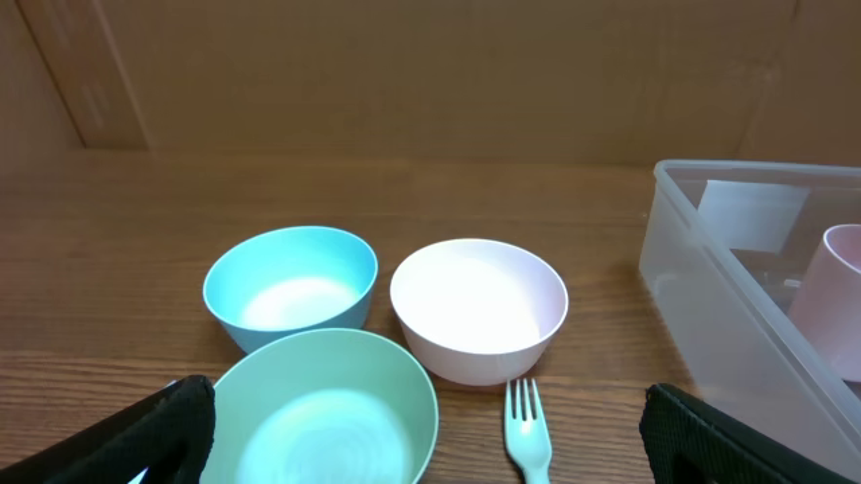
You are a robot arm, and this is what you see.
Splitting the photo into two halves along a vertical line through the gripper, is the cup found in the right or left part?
right
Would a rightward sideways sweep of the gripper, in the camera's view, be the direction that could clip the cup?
yes
